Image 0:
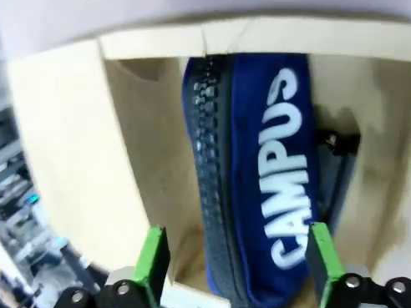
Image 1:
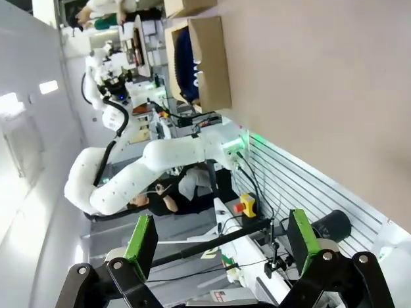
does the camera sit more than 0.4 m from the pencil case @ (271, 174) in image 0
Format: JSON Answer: {"answer": false}
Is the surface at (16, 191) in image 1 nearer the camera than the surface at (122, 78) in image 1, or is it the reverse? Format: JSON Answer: {"answer": "surface at (122, 78) in image 1"}
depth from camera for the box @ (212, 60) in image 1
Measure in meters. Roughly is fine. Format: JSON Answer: {"answer_m": 0.56}
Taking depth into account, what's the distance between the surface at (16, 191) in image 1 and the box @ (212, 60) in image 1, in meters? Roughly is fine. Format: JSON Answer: {"answer_m": 2.44}
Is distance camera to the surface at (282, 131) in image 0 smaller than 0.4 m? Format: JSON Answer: {"answer": true}
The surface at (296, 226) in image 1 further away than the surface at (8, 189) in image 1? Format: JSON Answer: {"answer": false}
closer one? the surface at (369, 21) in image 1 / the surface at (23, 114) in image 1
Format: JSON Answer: {"answer": "surface at (369, 21) in image 1"}
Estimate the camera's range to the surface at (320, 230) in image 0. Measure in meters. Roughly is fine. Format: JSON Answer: {"answer_m": 0.13}
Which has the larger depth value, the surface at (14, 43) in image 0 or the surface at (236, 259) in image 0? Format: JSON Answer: {"answer": "surface at (14, 43) in image 0"}
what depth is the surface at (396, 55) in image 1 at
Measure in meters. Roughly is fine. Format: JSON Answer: {"answer_m": 0.18}
